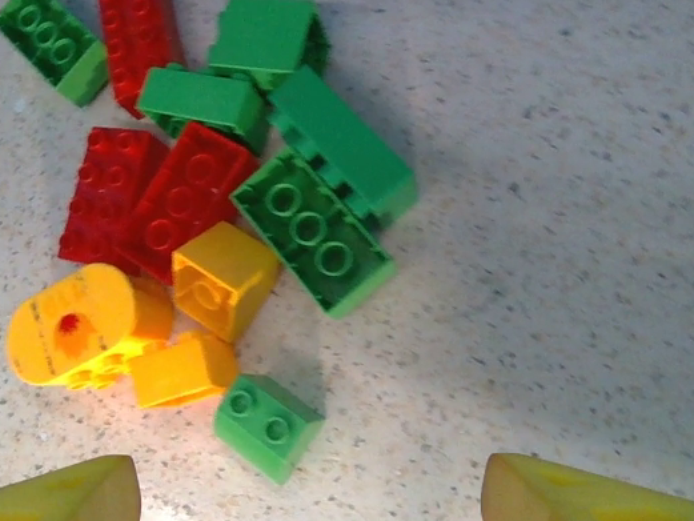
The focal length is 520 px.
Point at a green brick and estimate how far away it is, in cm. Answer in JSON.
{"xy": [319, 239], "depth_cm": 19.8}
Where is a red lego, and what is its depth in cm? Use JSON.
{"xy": [135, 3], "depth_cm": 24.1}
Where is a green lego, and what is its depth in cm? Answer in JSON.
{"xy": [52, 39], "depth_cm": 25.1}
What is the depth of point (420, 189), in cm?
21.3
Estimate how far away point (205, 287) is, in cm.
20.8
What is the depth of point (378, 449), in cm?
20.0
